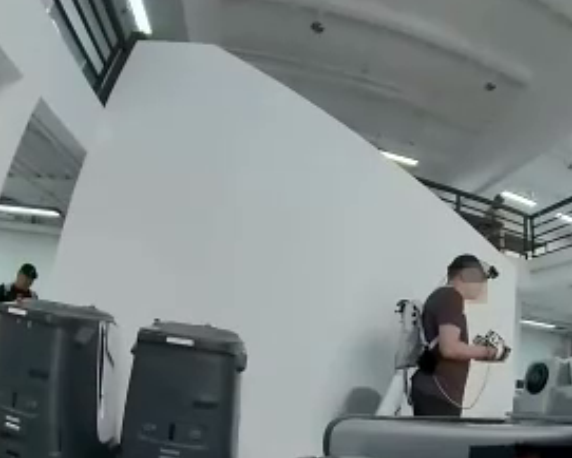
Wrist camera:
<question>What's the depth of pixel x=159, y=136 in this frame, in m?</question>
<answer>2.54 m</answer>
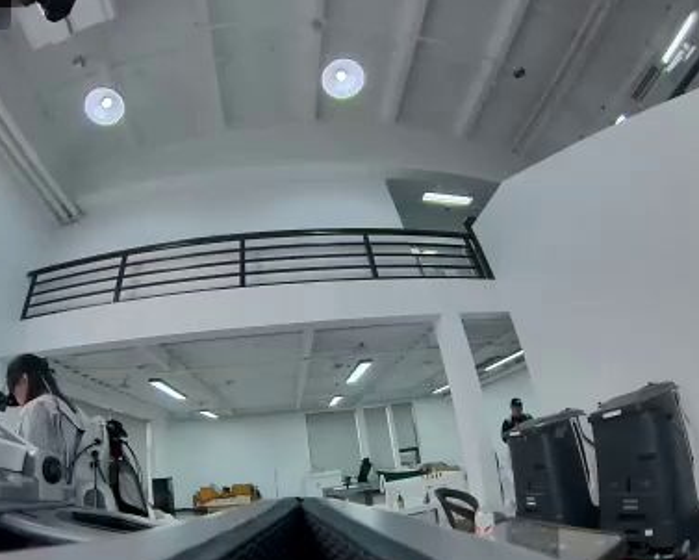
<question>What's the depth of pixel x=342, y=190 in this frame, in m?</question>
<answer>3.96 m</answer>
